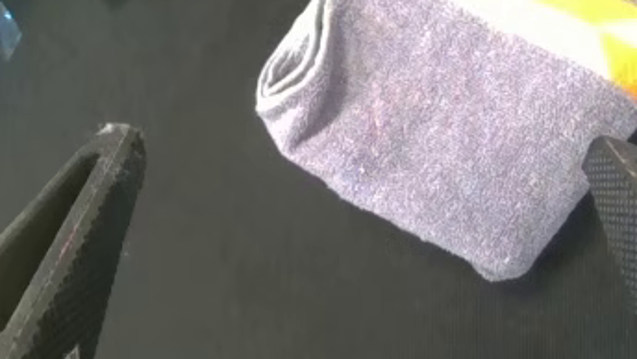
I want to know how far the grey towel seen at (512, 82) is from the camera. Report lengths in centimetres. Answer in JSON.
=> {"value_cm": 27.1}
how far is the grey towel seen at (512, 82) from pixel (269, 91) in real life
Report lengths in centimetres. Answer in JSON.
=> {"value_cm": 11.2}
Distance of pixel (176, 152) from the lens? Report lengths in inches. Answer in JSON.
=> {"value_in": 15.4}
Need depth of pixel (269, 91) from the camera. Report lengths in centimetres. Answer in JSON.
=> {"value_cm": 28.9}
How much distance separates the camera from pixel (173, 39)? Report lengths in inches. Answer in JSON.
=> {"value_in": 15.4}
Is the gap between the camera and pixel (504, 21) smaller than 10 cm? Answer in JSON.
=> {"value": false}
